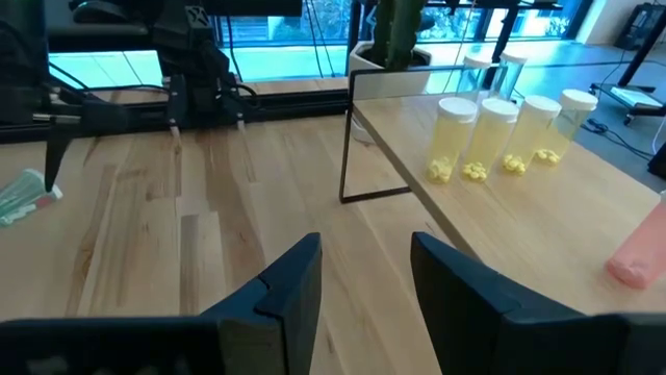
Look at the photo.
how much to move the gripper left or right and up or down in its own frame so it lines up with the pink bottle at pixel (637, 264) 16.5 cm right, 5.6 cm down
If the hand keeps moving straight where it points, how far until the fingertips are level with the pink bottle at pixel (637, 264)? 7.2 cm
